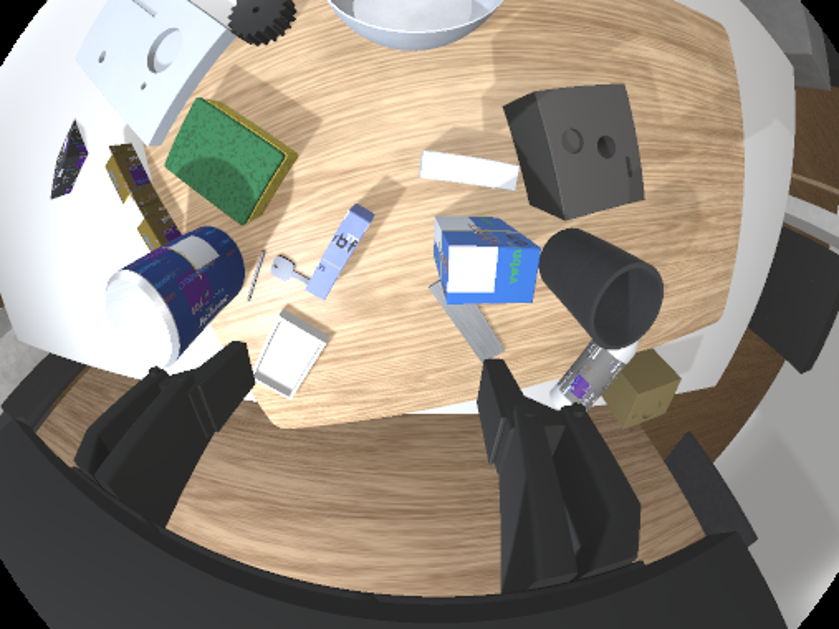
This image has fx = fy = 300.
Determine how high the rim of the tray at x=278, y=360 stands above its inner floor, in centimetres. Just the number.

1

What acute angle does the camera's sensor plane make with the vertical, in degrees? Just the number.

61

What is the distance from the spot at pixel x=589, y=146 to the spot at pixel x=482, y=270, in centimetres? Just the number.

11

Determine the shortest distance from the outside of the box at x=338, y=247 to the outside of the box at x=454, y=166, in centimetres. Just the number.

4

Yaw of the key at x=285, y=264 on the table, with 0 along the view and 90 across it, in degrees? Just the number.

53

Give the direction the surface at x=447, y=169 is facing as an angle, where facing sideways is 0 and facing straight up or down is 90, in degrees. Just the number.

90

